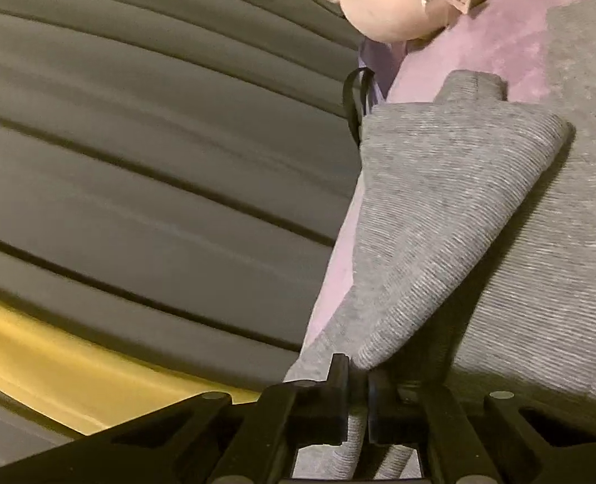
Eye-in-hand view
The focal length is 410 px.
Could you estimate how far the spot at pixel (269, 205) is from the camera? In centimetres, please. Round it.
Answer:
107 centimetres or so.
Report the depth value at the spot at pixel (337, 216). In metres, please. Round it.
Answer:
The spot at pixel (337, 216) sits about 1.11 metres away.
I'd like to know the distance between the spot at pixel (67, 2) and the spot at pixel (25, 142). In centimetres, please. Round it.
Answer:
40 centimetres or so.
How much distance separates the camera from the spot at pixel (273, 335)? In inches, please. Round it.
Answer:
Around 42 inches.
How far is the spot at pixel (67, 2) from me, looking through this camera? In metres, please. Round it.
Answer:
That's 0.88 metres.
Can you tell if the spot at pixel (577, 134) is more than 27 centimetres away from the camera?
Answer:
No.
